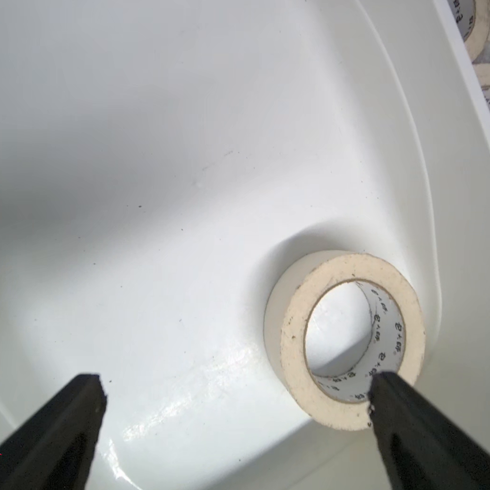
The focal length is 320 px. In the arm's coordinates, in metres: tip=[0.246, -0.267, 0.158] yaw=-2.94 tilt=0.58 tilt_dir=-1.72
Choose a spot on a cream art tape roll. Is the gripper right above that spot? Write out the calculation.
Cream art tape roll: at (330, 399)
Where the gripper would land: (195, 302)
Error right in the picture ≈ 0.089 m
Error up in the picture ≈ -0.058 m
Picture right, in the arm's axes = (cos(yaw), sin(yaw)) = (cos(-2.94), sin(-2.94)) = (-0.980, -0.200)
Picture up, in the arm's axes = (-sin(yaw), cos(yaw)) = (0.200, -0.980)
Move = error right · picture right + error up · picture up = 0.089 · (-0.980, -0.200) + (-0.058) · (0.200, -0.980) = (-0.099, 0.039) m
Target = tip + move = (0.246, -0.267) + (-0.099, 0.039) = (0.147, -0.228) m
Length of the move = √((-0.099)² + 0.039²) = 0.106 m
Lined up (within 0.02 m)? 0.106 ≥ 0.02, so no
